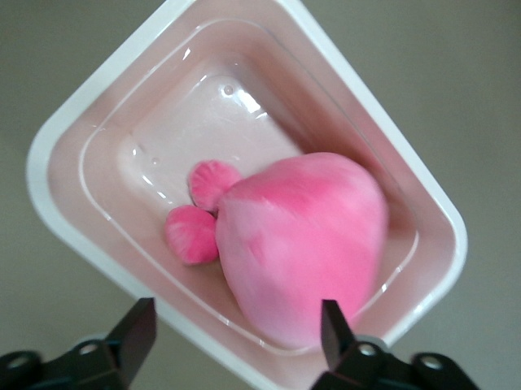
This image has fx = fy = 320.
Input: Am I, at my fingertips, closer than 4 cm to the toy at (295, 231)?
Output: No.
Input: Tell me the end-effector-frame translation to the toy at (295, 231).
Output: Right 3.8 cm / up 2.2 cm / forward 8.9 cm.
